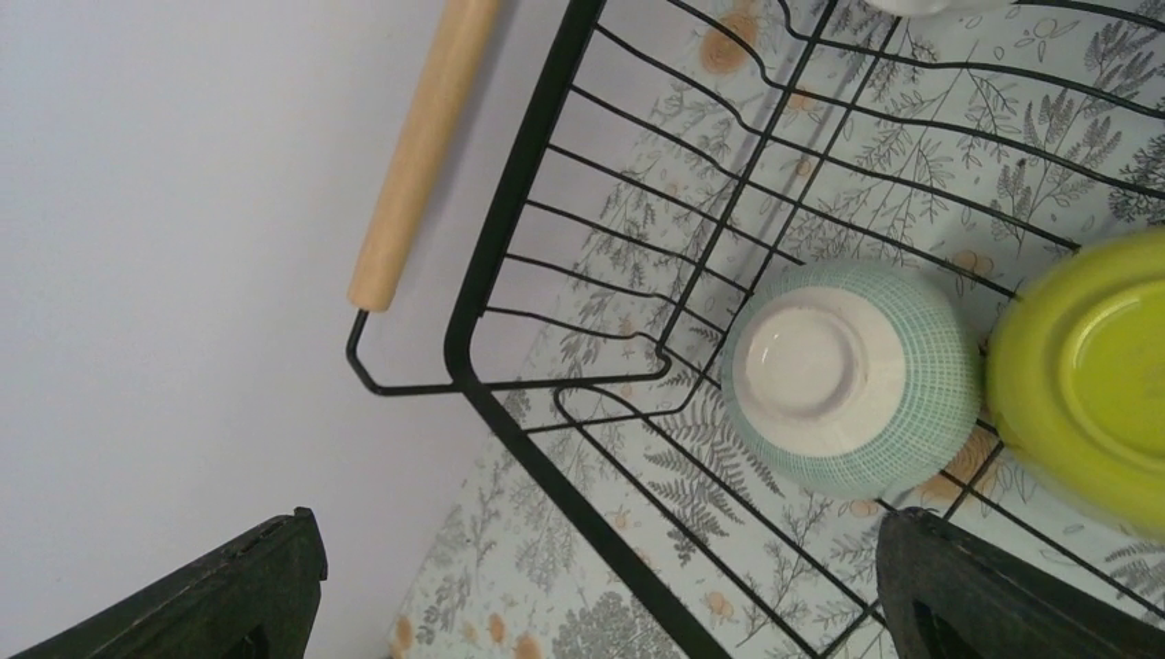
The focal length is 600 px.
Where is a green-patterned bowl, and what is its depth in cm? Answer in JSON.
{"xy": [851, 357], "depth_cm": 22.7}
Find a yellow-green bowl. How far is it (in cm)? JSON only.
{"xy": [1077, 342], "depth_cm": 18.8}
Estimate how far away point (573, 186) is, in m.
0.40
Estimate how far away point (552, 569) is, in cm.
43.7
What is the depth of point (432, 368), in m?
0.41
